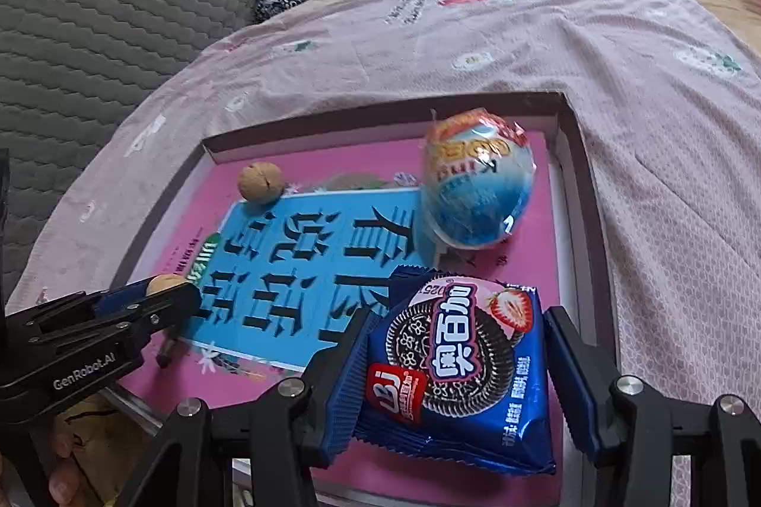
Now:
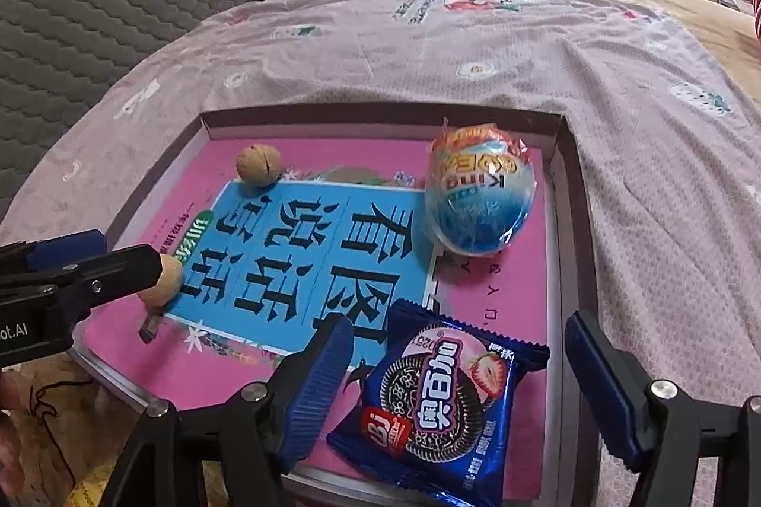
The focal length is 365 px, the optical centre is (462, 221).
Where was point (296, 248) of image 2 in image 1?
[300, 261]
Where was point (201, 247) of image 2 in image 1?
[211, 270]
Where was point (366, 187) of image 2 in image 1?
[366, 191]
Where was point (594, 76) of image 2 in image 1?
[593, 51]
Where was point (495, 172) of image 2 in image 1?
[486, 157]
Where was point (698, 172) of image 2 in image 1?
[713, 136]
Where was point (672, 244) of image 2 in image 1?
[693, 215]
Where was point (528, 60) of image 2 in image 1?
[524, 44]
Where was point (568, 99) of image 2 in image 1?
[569, 77]
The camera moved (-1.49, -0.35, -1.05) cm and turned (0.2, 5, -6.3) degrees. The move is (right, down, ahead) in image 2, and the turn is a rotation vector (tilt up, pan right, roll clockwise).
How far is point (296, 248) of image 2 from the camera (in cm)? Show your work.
Match in image 1: (300, 261)
Lens distortion: too large to triangulate
Depth by eye ≈ 19.2 cm
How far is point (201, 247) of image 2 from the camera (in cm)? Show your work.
Match in image 1: (211, 270)
Lens distortion: too large to triangulate
Depth by eye ≈ 19.2 cm
